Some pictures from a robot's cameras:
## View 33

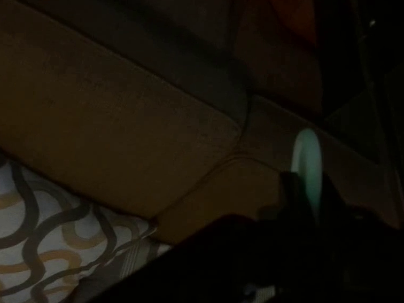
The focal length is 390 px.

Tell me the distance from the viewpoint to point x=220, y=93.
60.2 centimetres
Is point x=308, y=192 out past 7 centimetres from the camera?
yes
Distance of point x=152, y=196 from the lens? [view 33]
73.1 centimetres
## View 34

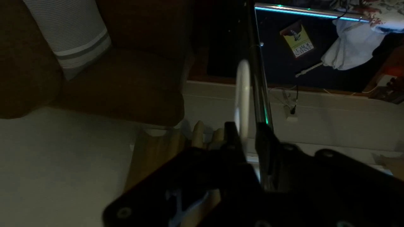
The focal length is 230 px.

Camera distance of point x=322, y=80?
130.1 centimetres
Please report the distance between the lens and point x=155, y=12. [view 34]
108.1 centimetres
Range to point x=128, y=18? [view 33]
57.9 centimetres
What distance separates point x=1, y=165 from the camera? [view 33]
62.7 centimetres
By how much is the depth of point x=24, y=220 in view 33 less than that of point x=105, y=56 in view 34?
57.1 centimetres
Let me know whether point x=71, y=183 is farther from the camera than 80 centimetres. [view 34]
yes
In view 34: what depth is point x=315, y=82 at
131.9 centimetres
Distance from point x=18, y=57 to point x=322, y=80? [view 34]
145.5 centimetres
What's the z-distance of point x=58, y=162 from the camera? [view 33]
65.3 centimetres
